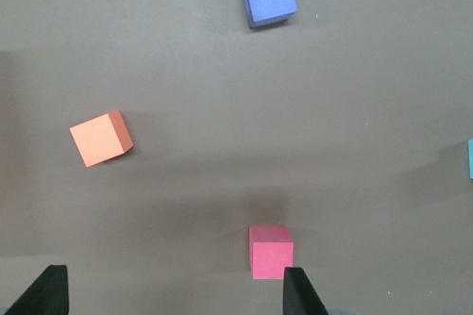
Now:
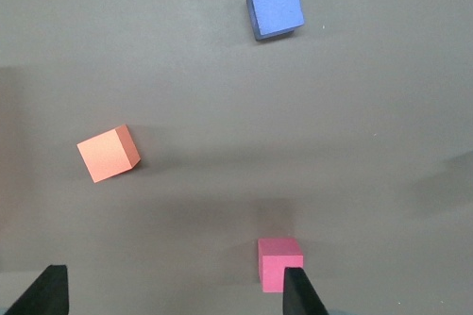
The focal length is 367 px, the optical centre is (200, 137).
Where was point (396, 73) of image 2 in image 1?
[388, 62]
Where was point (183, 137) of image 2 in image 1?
[176, 124]
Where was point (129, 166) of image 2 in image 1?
[122, 151]
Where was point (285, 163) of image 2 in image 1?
[277, 151]
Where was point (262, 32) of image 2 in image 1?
[255, 19]
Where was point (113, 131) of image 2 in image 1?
[106, 116]
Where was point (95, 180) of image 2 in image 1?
[88, 165]
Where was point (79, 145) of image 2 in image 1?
[72, 129]
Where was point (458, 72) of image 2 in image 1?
[449, 62]
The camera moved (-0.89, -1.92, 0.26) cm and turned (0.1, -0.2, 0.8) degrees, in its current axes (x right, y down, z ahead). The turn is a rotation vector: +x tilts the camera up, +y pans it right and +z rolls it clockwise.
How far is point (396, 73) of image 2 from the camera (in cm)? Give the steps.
Same point in image 1: (388, 62)
Lens distortion: small
With the camera's turn undone = (388, 62) rotated by (-0.1, 0.2, -0.8) degrees = (388, 60)
Parallax in y = 60 - 73 = -13 px
Pixels from centre = 60 - 137 = -77 px
Depth = (focal length * move down - pixels from centre * move ahead) / parallax = (367 * (-1.92) - (-77) * 0.26) / (-13) = (-704.64 - (-20.02)) / (-13) = -684.62 / (-13) = 52.7 cm
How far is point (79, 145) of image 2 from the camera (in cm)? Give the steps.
Same point in image 1: (72, 129)
Lens distortion: small
With the camera's turn undone = (72, 129) rotated by (-0.1, 0.2, -0.8) degrees = (73, 131)
Parallax in y = 131 - 145 = -14 px
Pixels from centre = 131 - 137 = -6 px
Depth = (focal length * move down - pixels from centre * move ahead) / parallax = (367 * (-1.92) - (-6) * 0.26) / (-14) = (-704.64 - (-1.56)) / (-14) = -703.08 / (-14) = 50.2 cm
